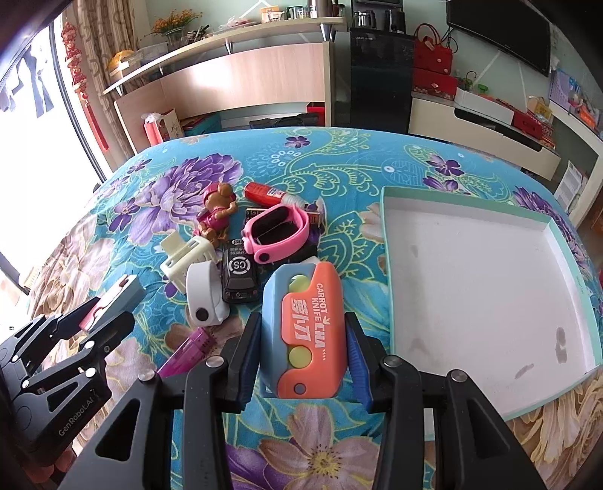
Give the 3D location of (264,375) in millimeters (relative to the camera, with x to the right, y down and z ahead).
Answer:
(-16, 53, 94)

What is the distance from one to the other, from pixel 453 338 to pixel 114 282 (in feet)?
1.173

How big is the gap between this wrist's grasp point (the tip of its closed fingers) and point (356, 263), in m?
0.100

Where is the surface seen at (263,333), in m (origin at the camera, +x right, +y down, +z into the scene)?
(-0.018, 0.035, 0.105)

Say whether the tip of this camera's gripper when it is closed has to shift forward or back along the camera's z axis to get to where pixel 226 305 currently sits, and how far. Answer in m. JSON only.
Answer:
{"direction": "forward", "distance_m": 0.056}

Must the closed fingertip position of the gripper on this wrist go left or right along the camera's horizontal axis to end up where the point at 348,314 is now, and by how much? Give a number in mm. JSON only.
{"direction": "right", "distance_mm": 22}

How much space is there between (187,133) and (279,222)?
1522 millimetres

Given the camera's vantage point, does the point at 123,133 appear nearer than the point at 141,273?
No

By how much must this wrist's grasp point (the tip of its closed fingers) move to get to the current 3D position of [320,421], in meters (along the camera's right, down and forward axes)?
(0.013, 0.074, 0.000)

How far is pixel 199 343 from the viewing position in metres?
0.161

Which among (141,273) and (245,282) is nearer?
(245,282)

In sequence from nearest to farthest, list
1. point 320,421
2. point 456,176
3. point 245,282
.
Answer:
point 320,421 → point 245,282 → point 456,176

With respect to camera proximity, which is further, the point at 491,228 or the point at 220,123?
the point at 220,123

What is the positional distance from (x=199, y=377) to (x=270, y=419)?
0.098 metres

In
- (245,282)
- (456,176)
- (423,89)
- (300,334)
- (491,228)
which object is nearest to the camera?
(300,334)

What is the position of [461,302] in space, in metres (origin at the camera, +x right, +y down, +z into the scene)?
(0.144, 0.039, 0.168)

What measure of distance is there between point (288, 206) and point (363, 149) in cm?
20.4

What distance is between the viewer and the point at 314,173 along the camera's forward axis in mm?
299

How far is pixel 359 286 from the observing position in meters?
0.194

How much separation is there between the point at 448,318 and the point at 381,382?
0.134 meters

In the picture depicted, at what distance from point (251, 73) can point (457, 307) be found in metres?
1.536

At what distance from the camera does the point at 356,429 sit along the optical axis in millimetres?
123

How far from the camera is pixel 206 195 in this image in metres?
0.238

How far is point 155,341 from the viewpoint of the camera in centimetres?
16.9

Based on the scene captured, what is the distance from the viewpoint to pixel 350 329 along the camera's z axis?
0.100m

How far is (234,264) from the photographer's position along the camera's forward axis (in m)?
0.181

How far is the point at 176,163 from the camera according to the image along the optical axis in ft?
1.224
